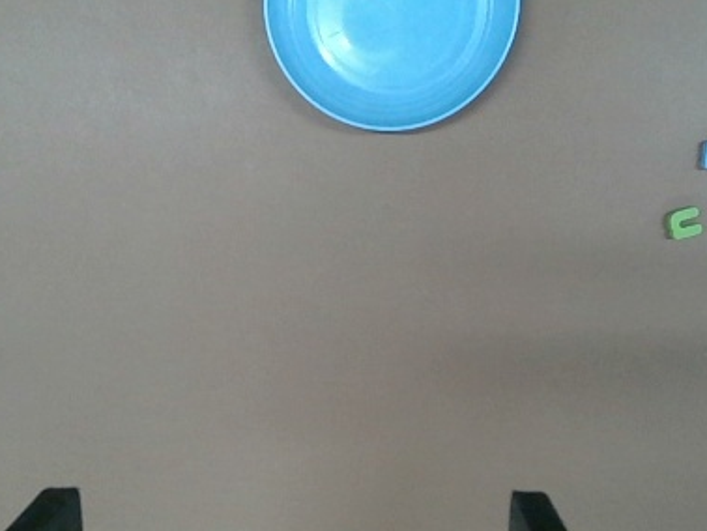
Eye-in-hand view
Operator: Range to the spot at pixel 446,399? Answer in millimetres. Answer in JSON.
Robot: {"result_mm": 634}
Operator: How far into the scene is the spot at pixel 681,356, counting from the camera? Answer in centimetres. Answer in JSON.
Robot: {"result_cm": 62.2}
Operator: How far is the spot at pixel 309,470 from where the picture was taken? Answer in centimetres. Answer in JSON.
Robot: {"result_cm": 64.9}
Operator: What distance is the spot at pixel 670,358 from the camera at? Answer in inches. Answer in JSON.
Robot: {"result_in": 24.5}
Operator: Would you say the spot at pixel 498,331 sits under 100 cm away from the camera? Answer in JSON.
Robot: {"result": true}
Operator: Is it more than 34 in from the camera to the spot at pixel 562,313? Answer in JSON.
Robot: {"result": false}
